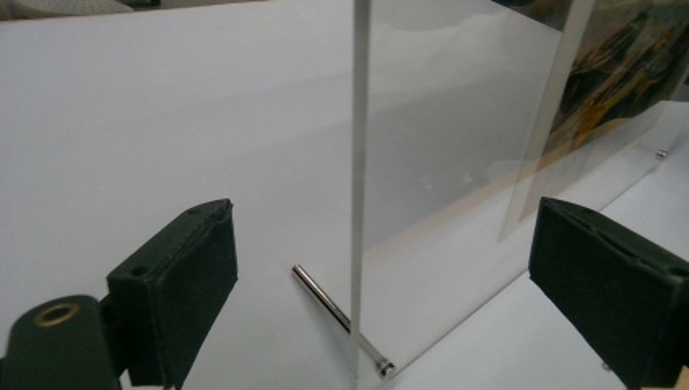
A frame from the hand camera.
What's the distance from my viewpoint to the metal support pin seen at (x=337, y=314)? Roughly 6.6 inches.
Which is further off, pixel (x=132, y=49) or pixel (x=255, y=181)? pixel (x=132, y=49)
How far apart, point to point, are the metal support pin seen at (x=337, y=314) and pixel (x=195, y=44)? Approximately 11.8 inches.
